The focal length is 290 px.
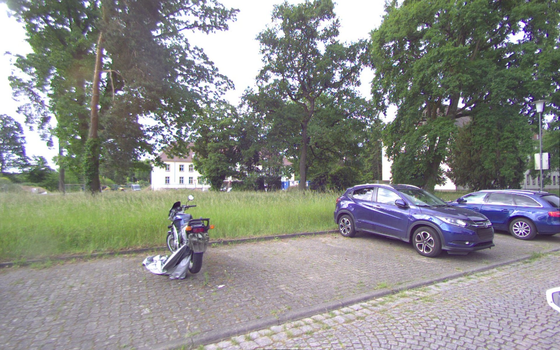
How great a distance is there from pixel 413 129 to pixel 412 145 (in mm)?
1674

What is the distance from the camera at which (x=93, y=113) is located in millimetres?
21251

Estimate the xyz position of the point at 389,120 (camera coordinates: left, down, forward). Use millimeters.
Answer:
(-12217, -6206, 32551)

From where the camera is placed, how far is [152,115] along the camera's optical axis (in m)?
25.1

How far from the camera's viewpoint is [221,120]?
161 ft

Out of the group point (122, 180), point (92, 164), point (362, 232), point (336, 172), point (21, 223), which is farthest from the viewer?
point (336, 172)

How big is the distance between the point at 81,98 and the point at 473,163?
47333 mm

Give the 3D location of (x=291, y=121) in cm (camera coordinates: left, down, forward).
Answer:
(-94, -515, 2756)

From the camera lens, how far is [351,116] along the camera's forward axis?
24.8 metres

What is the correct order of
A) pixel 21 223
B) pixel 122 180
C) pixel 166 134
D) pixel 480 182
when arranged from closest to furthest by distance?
pixel 21 223
pixel 122 180
pixel 166 134
pixel 480 182

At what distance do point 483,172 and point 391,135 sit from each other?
17392mm

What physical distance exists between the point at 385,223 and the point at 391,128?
89.0 ft

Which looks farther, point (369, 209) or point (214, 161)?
point (214, 161)

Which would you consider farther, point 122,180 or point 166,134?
point 166,134

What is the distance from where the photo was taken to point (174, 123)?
2768cm

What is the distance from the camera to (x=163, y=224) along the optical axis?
770 centimetres

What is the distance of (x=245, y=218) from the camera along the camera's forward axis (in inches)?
346

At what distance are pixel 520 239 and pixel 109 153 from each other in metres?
21.4

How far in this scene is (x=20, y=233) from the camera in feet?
19.9

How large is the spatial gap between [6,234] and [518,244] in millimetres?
12256

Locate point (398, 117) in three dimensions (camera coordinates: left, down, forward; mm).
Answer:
(-12742, -6232, 31485)

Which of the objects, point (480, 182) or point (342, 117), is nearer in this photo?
point (342, 117)

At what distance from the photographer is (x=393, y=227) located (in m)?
7.17
